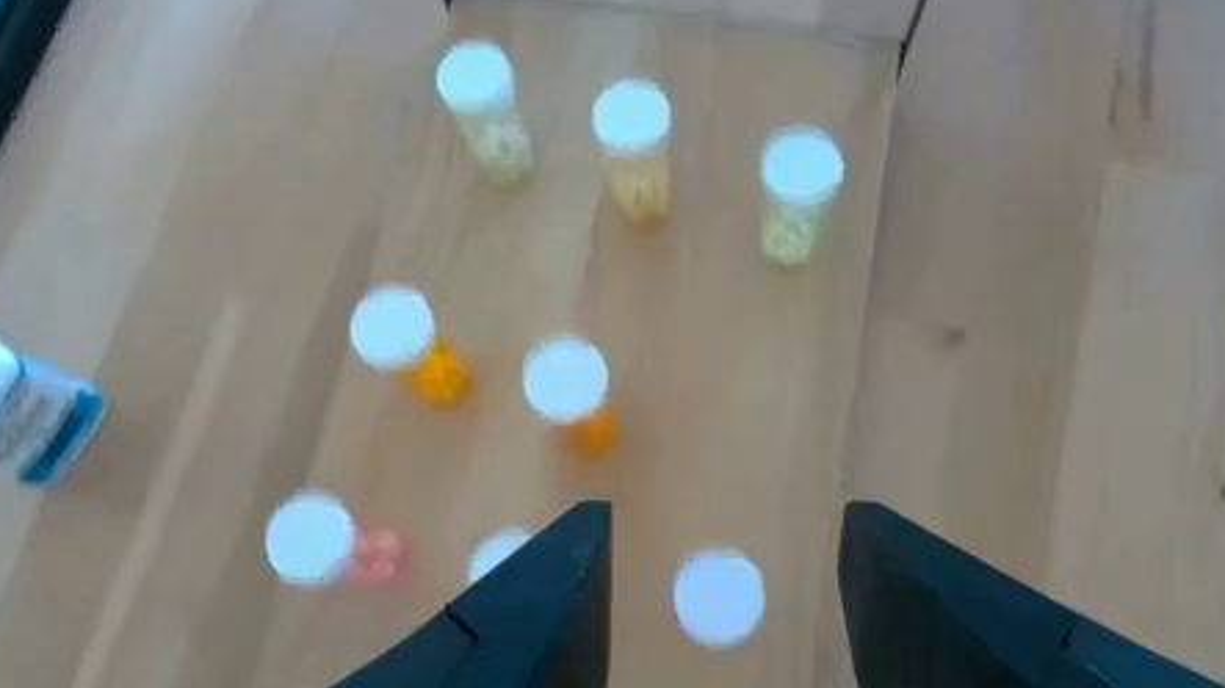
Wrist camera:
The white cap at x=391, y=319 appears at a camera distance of 11.5 inches.
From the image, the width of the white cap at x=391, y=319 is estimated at 1.1 inches.
